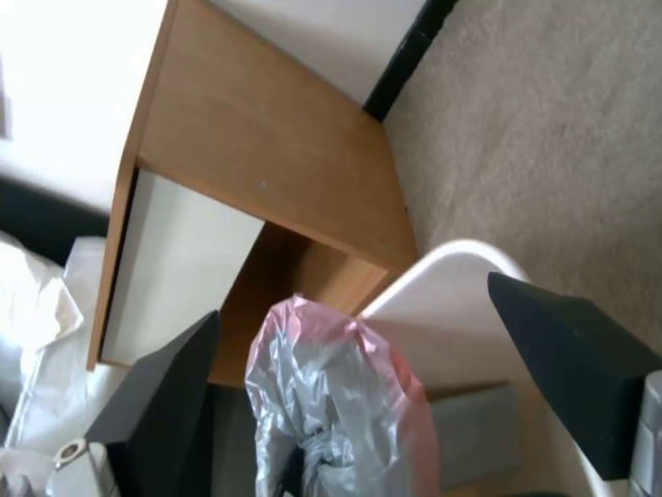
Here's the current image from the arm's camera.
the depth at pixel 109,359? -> roughly 56.7 cm
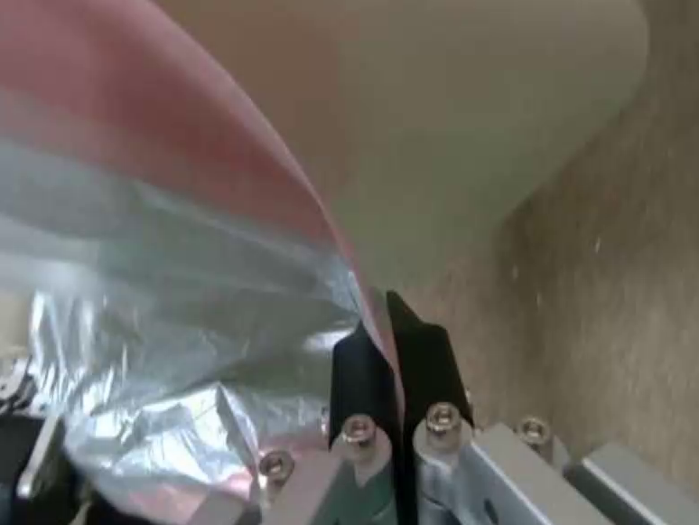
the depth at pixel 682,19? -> roughly 36.8 cm
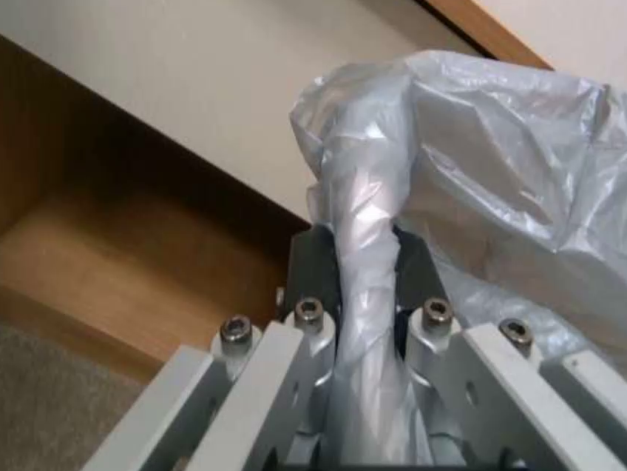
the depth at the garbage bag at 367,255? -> roughly 11.0 cm
